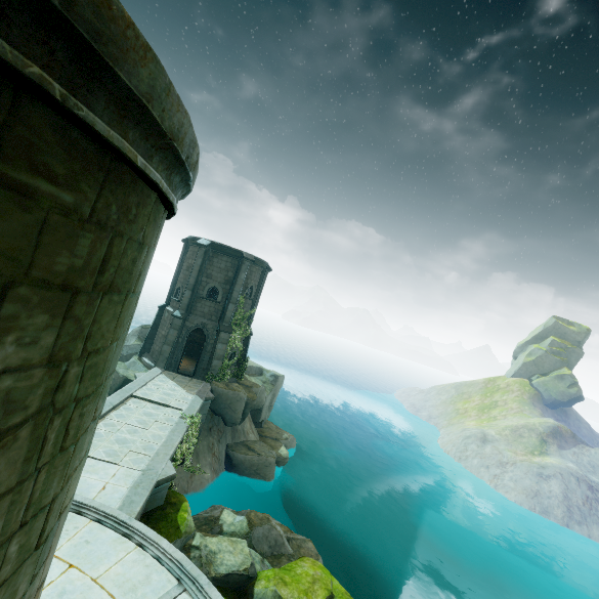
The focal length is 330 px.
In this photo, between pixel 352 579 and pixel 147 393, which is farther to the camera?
pixel 352 579

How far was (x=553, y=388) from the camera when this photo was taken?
5708 centimetres

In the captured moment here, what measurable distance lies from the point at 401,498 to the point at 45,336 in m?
43.8

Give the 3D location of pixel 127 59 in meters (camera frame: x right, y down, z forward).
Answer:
(-0.78, -1.09, 1.47)

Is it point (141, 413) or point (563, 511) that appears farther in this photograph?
point (563, 511)

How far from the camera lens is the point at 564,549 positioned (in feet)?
99.1

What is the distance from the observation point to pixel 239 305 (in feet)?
81.6

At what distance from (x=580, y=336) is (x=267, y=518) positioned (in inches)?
2773

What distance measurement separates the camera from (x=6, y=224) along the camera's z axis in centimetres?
133

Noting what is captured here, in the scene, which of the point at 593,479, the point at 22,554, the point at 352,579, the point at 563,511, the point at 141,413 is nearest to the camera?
the point at 22,554

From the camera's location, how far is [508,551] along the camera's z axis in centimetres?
2983

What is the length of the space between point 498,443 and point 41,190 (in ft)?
170

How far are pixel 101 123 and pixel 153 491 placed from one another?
12.6 m

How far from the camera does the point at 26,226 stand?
4.64 feet

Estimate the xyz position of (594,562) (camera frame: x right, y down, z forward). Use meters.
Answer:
(25.47, 22.81, 29.14)

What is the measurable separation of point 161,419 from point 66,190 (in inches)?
643

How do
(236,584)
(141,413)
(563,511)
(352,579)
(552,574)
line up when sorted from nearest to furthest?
(236,584), (141,413), (352,579), (552,574), (563,511)

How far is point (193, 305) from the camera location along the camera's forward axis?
23.8 metres

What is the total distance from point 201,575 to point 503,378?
230ft

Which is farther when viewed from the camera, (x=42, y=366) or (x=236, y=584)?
(x=236, y=584)

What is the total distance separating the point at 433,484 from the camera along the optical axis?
39332mm

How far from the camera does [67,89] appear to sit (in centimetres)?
133

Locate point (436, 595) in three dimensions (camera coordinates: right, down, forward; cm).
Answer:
(1112, 2412, 2704)
